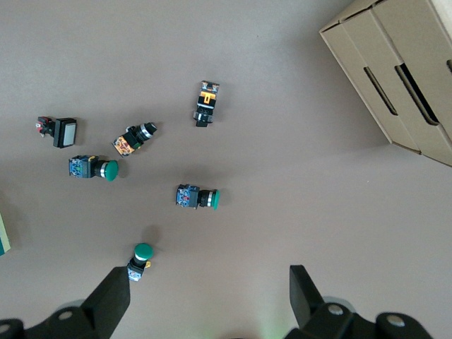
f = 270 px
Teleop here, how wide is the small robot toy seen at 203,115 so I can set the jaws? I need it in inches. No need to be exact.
about 1 inch
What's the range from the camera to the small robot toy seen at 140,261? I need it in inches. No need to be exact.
about 22 inches
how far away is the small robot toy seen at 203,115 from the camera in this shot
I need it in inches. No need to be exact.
about 18 inches
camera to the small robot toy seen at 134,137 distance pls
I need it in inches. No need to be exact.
about 18 inches
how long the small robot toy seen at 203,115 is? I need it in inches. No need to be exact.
about 3 inches
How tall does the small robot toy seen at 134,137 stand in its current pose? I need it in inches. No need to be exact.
about 1 inch
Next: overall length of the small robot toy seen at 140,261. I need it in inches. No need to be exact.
about 3 inches
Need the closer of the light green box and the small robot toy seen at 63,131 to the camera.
the small robot toy
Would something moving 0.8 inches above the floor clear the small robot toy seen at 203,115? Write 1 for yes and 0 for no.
0
